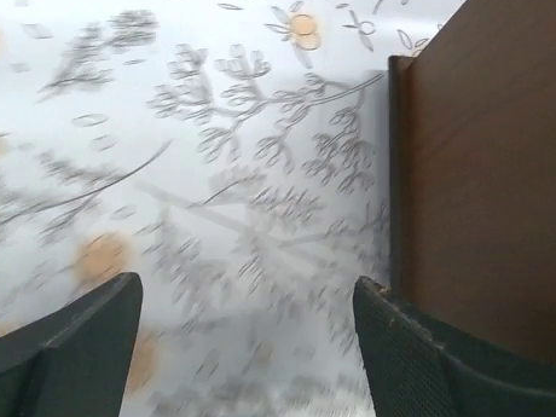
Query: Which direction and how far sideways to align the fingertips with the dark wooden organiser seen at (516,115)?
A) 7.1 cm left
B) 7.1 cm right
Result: B
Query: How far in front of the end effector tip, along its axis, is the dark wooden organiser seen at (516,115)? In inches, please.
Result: 0.8 in.
